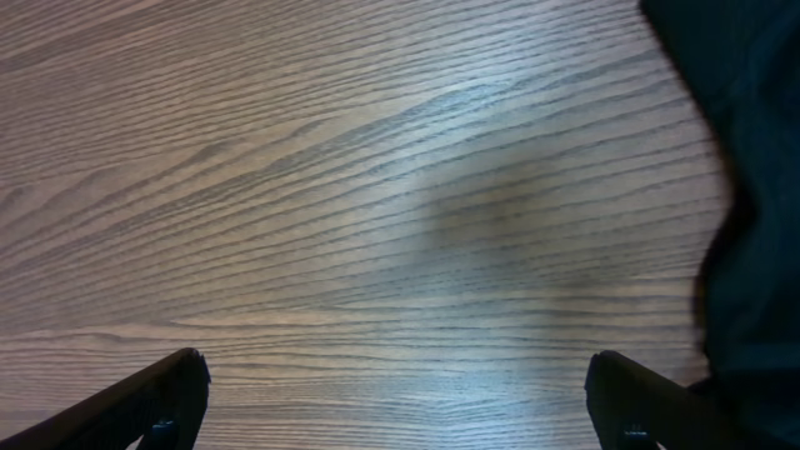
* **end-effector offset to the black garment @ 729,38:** right by 15.3 cm, up by 7.2 cm, forward by 13.4 cm
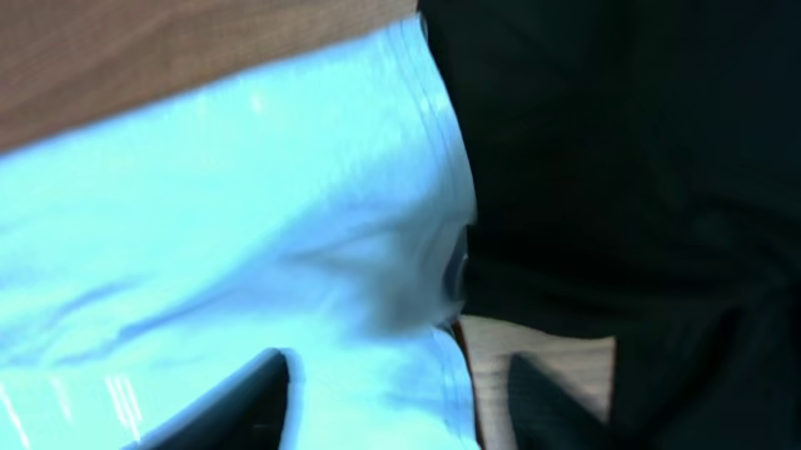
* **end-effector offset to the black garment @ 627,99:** right by 9.6 cm, up by 4.8 cm, forward by 10.4 cm
